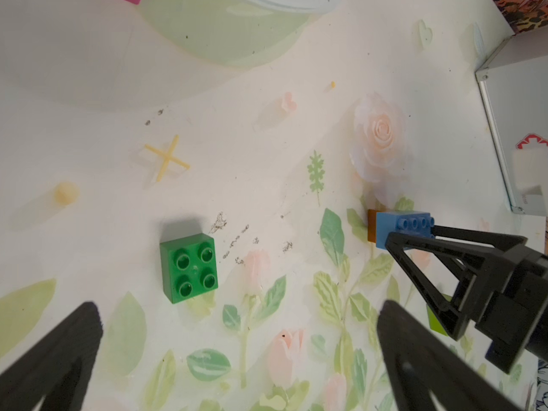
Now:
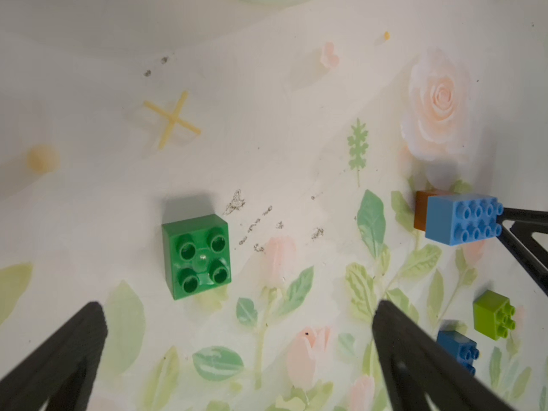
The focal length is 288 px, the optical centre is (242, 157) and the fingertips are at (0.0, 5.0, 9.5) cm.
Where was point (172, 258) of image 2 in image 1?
[170, 268]
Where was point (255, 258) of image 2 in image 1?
[237, 270]
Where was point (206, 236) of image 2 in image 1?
[197, 249]
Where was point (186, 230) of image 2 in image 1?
[180, 245]
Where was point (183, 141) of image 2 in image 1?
[175, 174]
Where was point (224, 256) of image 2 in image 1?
[212, 266]
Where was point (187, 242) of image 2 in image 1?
[182, 254]
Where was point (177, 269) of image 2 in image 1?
[175, 277]
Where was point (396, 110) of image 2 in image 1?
[345, 142]
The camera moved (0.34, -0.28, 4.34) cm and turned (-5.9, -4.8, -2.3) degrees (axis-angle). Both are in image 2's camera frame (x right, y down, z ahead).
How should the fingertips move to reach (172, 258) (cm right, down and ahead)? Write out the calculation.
In image 1: (170, 268)
Lens distortion: small
With the camera's turn undone = (170, 268) rotated by (5.9, 4.8, 2.3) degrees = (194, 231)
Shift in y = 231 - 258 = -27 px
Pixels from centre = 231 - 157 = 74 px
Depth = (focal length * move down - pixels from centre * move ahead) / shift = (288 * (-0.28) - 74 * 4.34) / (-27) = (-80.64 - 321.16) / (-27) = -401.8 / (-27) = 14.9 cm
Right of the camera ~ -3.6 cm
Down from the camera ~ 4.9 cm
From the fingertips = (right, down, depth) - fingertips = (-3.6, 4.9, 14.9) - (0.0, 5.0, 9.5) = (-3.6, -0.1, 5.4) cm
Between the fingers? no
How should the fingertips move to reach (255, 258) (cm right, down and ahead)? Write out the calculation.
In image 1: (237, 270)
Lens distortion: small, but non-square pixels can throw off triangulation
Depth ~ 18.4 cm
Right of the camera ~ 0.9 cm
Down from the camera ~ 6.1 cm
From the fingertips = (right, down, depth) - fingertips = (0.9, 6.1, 18.4) - (0.0, 5.0, 9.5) = (0.9, 1.1, 8.9) cm
Between the fingers? no
